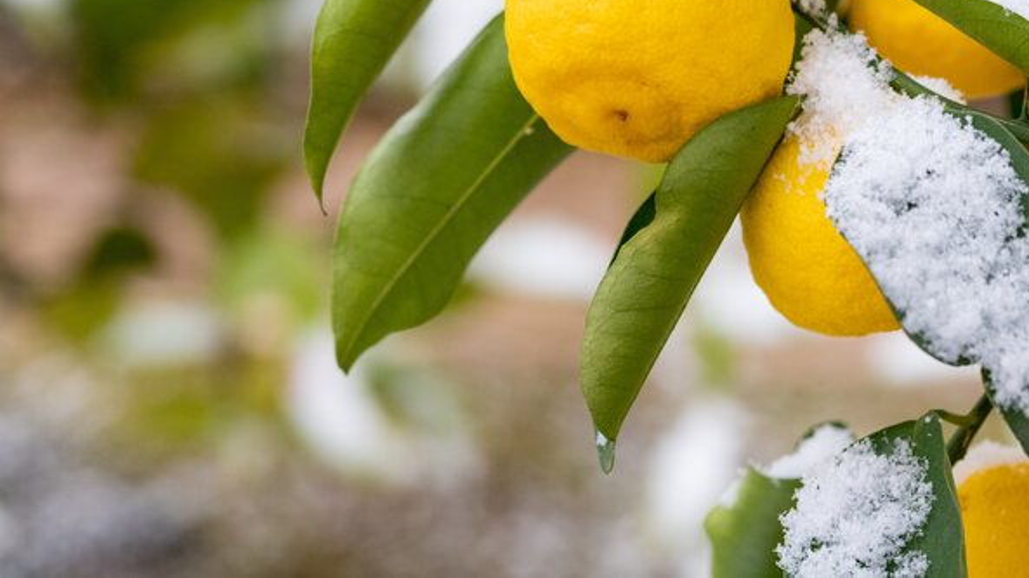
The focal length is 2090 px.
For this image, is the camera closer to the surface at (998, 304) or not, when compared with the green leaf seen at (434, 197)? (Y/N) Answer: Y
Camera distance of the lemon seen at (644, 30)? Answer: 43.5 centimetres
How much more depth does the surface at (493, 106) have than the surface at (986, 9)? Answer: 7.7 centimetres
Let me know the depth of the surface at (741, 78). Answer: 44.0 centimetres
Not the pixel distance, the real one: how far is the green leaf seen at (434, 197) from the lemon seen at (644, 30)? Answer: 9.5 centimetres
